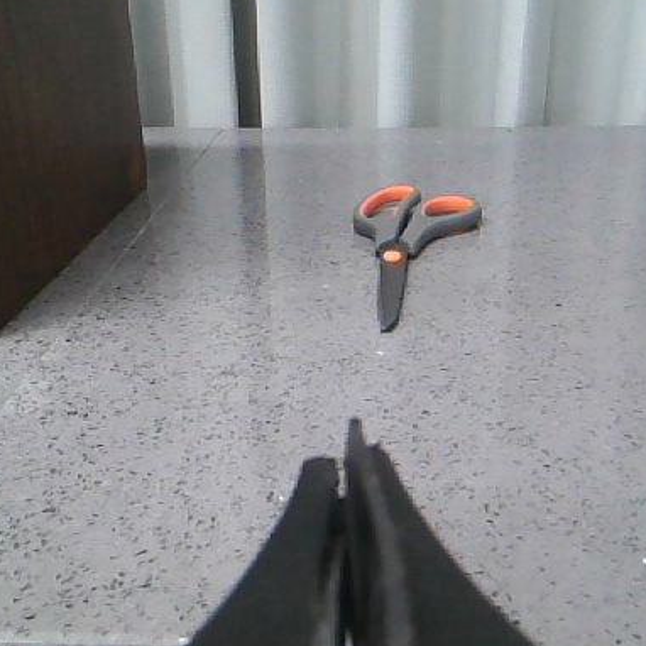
the scissors @ 399,246 along-axis offset from fingertips: 0.357 meters.
left/right shift for the scissors @ 399,246: 0.032 meters right.
